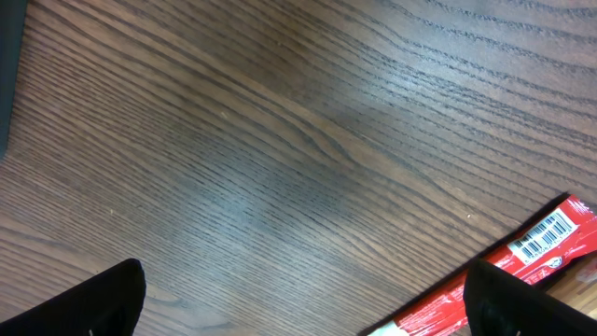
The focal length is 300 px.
Estimate the left/right move needed to align the gripper with the white printed label at (552, 230). Give it in centimetres. Just the number. Use signs: + is left. -13.9
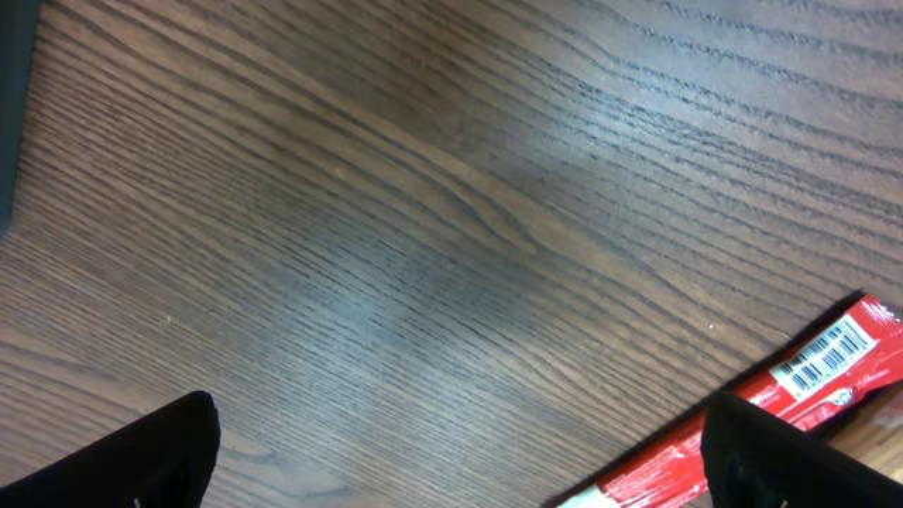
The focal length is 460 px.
Estimate the left/right move needed to align the gripper with the red stick packet. Give it in centimetres. Just the number. Positive means left. -14.2
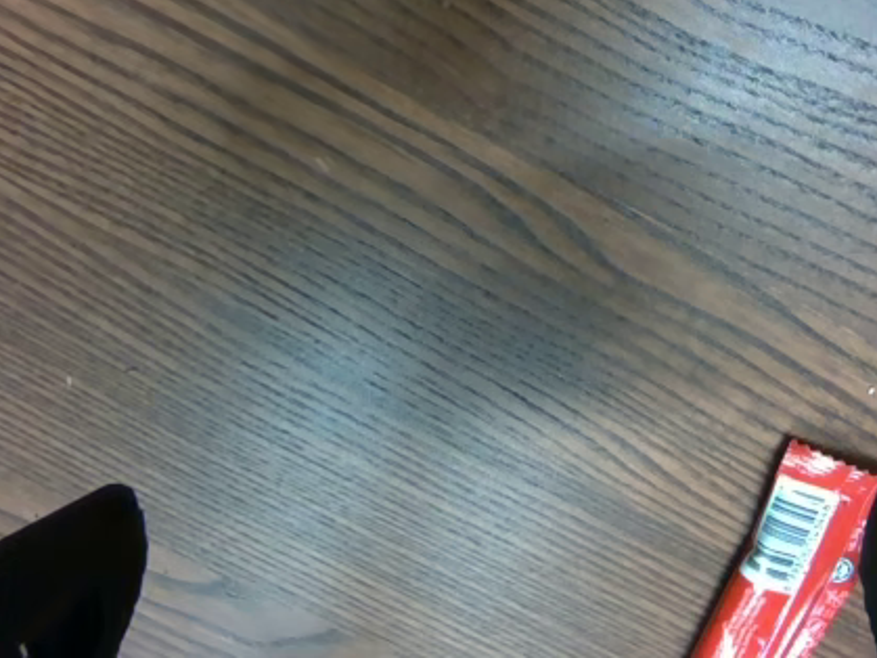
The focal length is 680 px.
Estimate the left/right move needed to align the gripper with the red sachet. Give it in centimetres. Just the number. Count left as positive. -8.6
